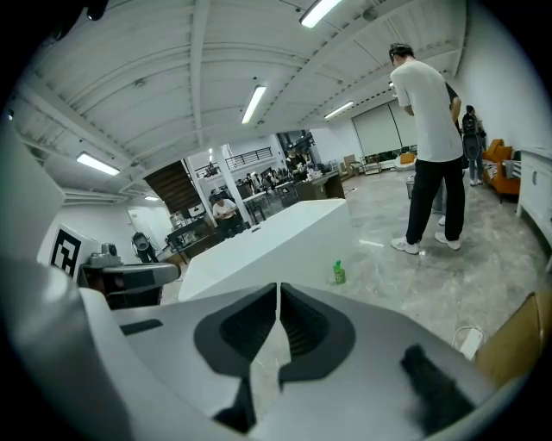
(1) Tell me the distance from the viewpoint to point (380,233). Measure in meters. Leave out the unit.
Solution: 1.32
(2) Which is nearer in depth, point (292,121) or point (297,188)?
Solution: point (297,188)
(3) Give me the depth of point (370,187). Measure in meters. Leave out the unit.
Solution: 3.12
